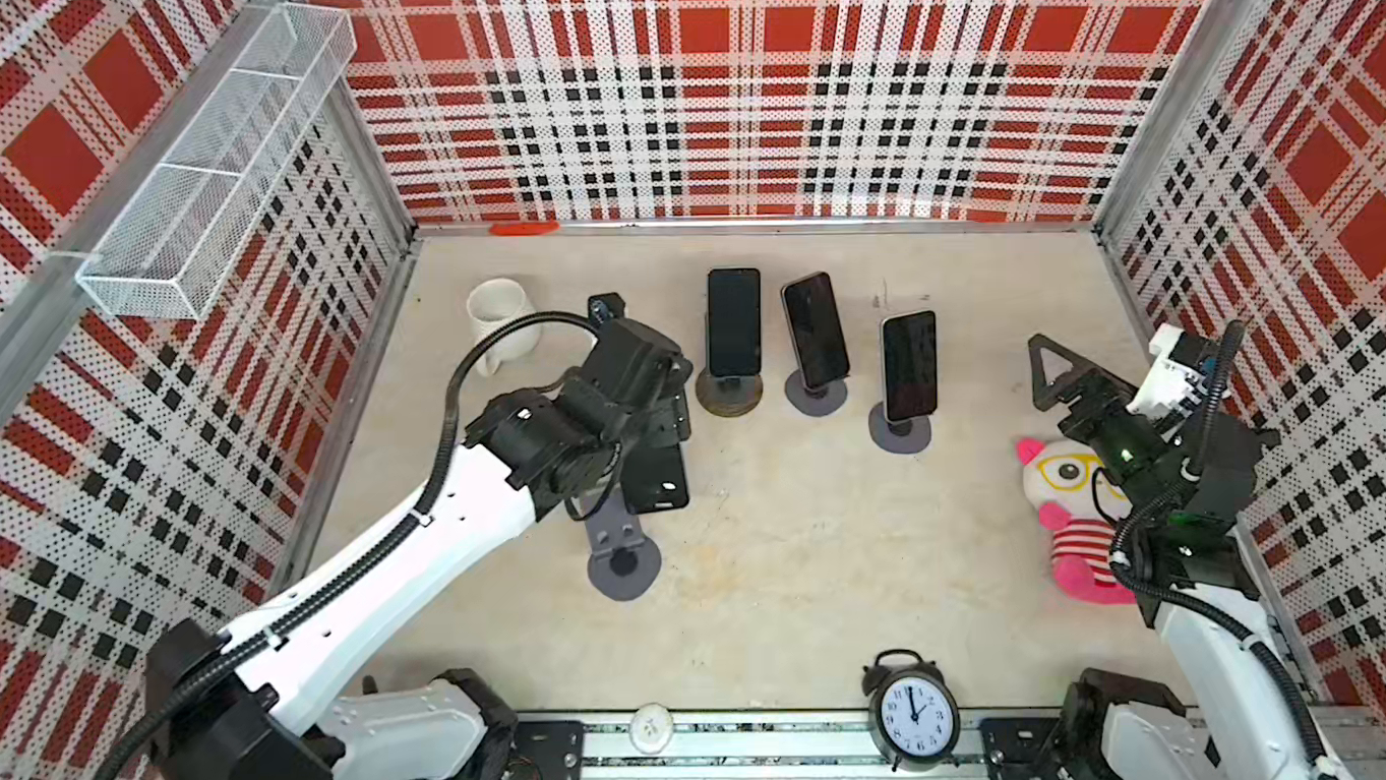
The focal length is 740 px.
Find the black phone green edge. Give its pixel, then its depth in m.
(735, 296), 0.948 m
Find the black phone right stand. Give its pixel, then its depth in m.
(909, 388), 0.922 m
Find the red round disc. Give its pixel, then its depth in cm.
(502, 228), 123.6 cm
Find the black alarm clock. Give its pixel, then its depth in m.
(917, 718), 0.750 m
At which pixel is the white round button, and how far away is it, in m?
(651, 727), 0.762 m
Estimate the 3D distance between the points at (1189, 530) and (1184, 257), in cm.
59.3
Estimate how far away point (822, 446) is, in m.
1.00
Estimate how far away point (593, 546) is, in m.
0.83
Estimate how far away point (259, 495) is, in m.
0.90
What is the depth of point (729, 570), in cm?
87.4
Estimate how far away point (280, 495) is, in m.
0.94
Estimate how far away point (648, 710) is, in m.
0.77
